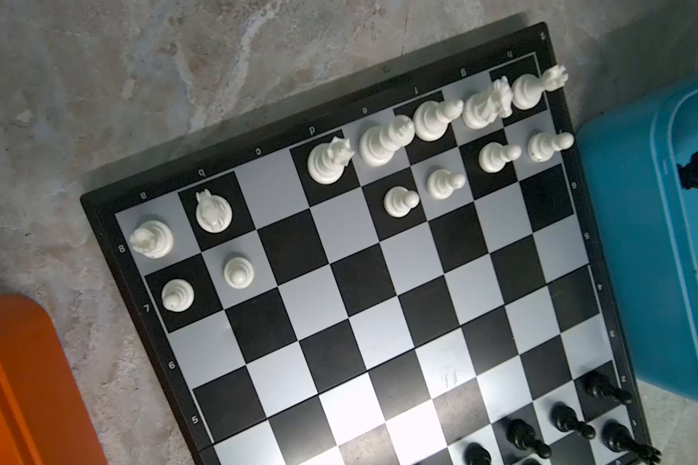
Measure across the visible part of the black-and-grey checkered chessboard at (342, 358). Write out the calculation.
Physical size ~ 27.5 cm
Edge pixels: (180, 420), (601, 260)
Size in pixels = sqrt((601 - 180)**2 + (420 - 260)**2) = 450 px
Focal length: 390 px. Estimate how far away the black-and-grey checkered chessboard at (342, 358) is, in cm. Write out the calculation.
Distance from the camera = focal length * physical size / size in pixels = 390 * 27.5 / 450 = 23.8 cm
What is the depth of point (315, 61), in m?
0.229
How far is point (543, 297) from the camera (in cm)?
24.9
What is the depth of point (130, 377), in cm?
22.5
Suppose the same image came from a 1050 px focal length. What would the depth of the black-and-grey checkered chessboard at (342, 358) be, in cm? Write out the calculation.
Distance from the camera = focal length * physical size / size in pixels = 1050 * 27.5 / 450 = 64.2 cm
